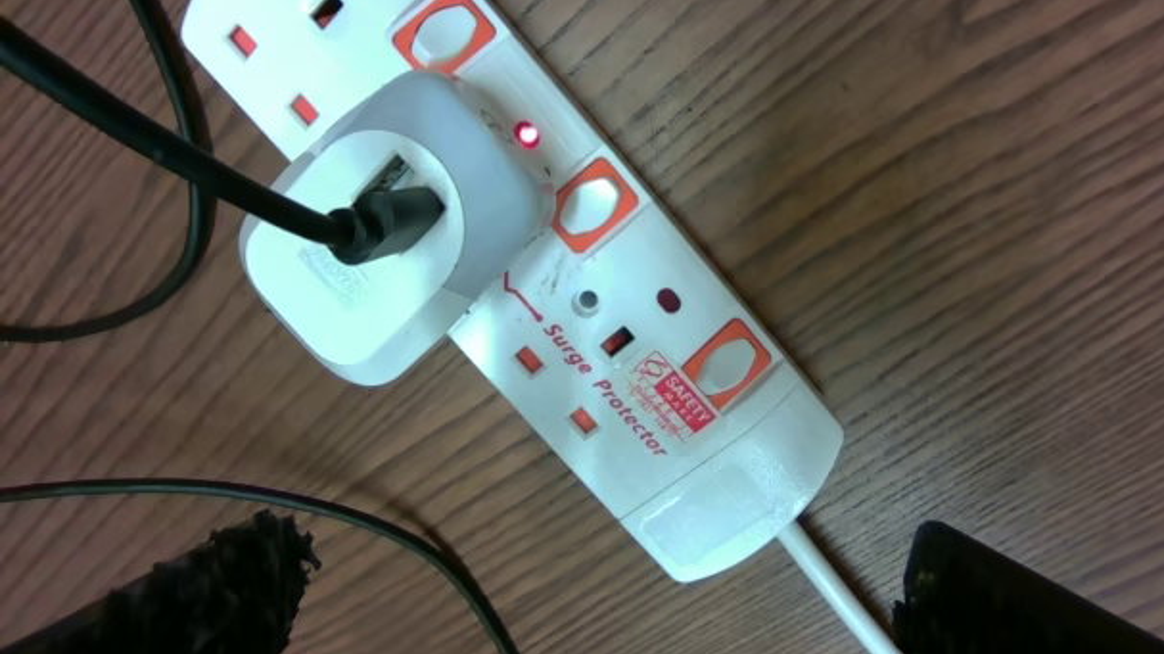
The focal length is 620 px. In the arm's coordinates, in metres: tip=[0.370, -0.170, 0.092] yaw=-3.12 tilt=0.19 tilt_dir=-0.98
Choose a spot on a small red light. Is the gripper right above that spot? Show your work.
Small red light: at (526, 131)
Where the gripper would land: (637, 383)
Gap right in the image ~ -0.029 m
Gap up in the image ~ 0.064 m
Image right, in the arm's axes = (cos(yaw), sin(yaw)) = (cos(-3.12), sin(-3.12)) = (-1.000, -0.022)
Image up, in the arm's axes = (-sin(yaw), cos(yaw)) = (0.022, -1.000)
Move = gap right * image right + gap up * image up = -0.029 * (-1.000, -0.022) + 0.064 * (0.022, -1.000) = (0.030, -0.063) m
Goal = tip + move = (0.370, -0.170) + (0.030, -0.063) = (0.400, -0.233) m
Length of the move = sqrt(0.030**2 + (-0.063)**2) = 0.070 m
Lined up (within 0.02 m)? 0.070 >= 0.02, so no
